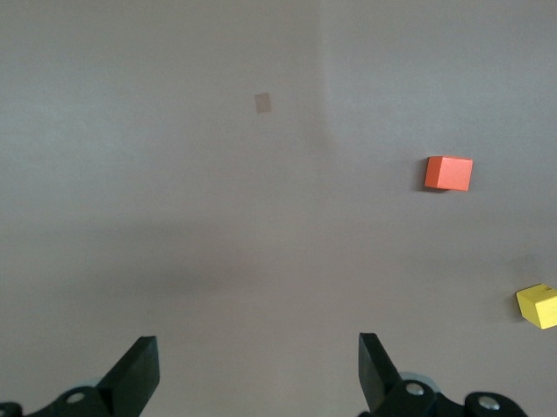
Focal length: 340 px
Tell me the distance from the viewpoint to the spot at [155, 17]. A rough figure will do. Maybe 53 cm.
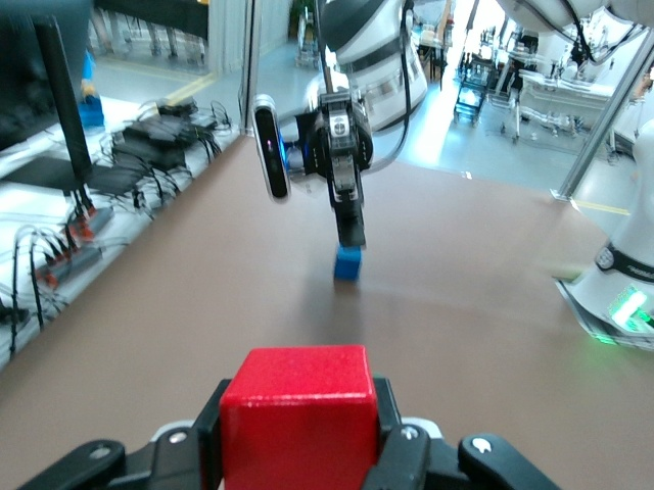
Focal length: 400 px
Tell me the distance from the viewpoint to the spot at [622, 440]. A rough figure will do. Maybe 59 cm.
